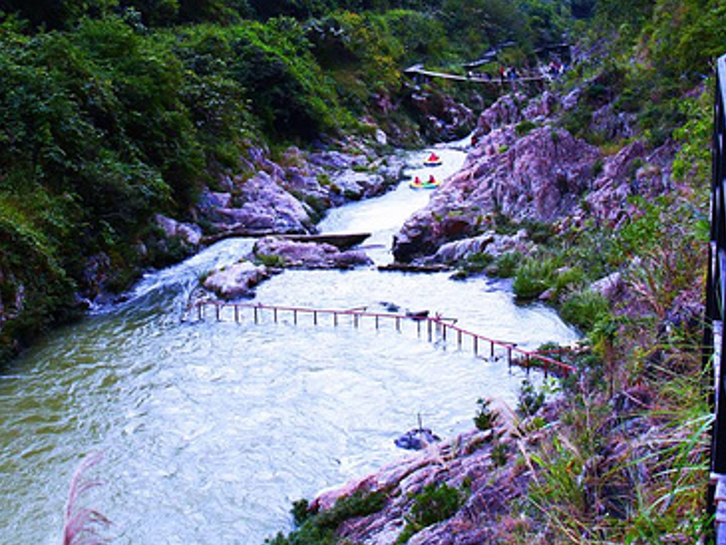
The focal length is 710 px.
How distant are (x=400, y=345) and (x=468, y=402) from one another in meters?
2.56

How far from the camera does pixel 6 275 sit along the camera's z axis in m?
12.8

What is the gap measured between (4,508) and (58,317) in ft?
19.4

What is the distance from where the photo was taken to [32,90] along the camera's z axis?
15.7 meters

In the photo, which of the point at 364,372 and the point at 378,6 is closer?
the point at 364,372

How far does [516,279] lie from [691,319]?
35.5 ft

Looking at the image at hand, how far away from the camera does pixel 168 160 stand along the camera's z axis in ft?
63.8

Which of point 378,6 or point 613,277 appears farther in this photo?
point 378,6

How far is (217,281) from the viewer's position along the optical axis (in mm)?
15969

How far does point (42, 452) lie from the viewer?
9.69m

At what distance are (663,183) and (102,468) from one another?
32.3ft

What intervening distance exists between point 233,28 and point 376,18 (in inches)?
658

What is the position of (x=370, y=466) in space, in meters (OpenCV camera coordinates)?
(0.11, 2.40, 9.13)

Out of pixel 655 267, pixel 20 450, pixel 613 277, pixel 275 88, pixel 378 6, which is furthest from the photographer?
pixel 378 6

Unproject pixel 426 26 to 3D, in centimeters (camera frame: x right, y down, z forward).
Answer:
(451, -1738, 4848)

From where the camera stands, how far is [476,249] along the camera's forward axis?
694 inches

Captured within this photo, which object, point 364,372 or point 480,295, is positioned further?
point 480,295

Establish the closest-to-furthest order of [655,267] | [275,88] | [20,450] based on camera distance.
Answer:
1. [655,267]
2. [20,450]
3. [275,88]

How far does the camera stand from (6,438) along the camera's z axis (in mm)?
10044

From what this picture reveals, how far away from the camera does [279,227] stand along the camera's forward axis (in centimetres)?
2082

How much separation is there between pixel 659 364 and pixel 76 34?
20238mm

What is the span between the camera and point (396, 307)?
579 inches

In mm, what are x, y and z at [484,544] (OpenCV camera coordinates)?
(804, 1771, 4838)
